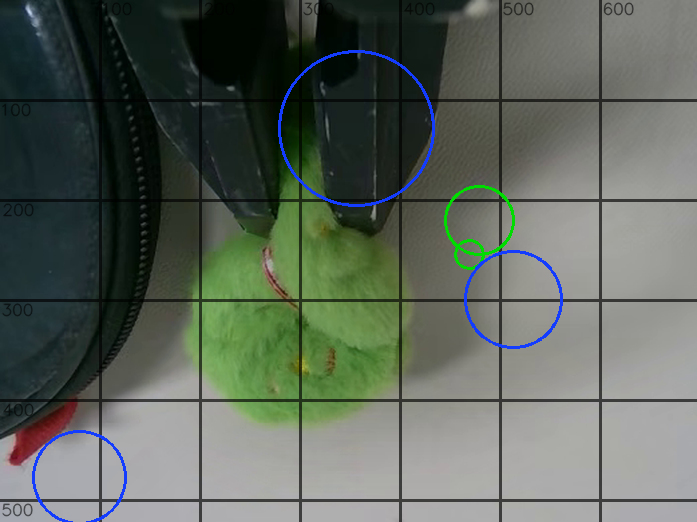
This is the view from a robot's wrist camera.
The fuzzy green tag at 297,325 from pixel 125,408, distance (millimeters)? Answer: roughly 74mm
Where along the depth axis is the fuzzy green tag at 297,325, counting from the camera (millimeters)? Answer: roughly 96mm
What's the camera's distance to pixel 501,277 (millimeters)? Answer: roughly 110mm
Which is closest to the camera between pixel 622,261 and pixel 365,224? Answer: pixel 365,224
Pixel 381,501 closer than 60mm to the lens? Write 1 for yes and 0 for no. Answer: 0
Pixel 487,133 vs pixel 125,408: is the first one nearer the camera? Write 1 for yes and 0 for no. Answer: 1
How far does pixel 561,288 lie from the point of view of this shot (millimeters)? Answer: roughly 109mm
